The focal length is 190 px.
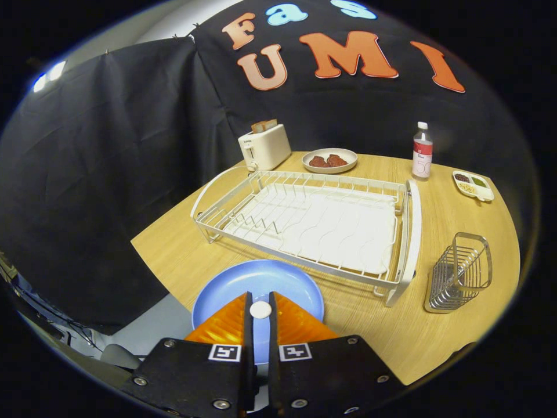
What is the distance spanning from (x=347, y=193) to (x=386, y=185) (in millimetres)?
106

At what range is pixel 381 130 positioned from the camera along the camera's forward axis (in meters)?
0.597

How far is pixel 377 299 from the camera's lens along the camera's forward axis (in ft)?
0.694

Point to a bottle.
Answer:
(422, 152)

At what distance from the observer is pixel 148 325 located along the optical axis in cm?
87.9

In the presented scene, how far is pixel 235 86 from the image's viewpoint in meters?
0.794

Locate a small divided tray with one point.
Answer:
(472, 186)

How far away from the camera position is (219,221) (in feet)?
1.505

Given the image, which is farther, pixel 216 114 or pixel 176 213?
pixel 216 114

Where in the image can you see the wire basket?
(460, 273)

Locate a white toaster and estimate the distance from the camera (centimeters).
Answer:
[264, 147], 60.6 centimeters

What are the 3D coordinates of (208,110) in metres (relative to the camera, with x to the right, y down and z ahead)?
(-0.373, -0.636, 0.873)

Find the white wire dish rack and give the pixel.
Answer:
(409,231)

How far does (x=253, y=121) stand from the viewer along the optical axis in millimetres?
930

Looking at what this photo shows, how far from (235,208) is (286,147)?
40.0 centimetres

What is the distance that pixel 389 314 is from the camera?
7.24 inches

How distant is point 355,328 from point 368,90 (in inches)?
31.18

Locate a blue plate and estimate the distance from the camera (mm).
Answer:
(288,279), 267 mm

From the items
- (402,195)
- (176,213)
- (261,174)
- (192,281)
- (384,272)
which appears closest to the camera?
(384,272)

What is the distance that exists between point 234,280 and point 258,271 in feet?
0.140

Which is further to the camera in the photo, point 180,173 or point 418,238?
point 180,173

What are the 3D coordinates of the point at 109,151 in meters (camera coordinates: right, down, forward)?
(-0.777, -0.327, 0.588)

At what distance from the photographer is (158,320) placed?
923mm
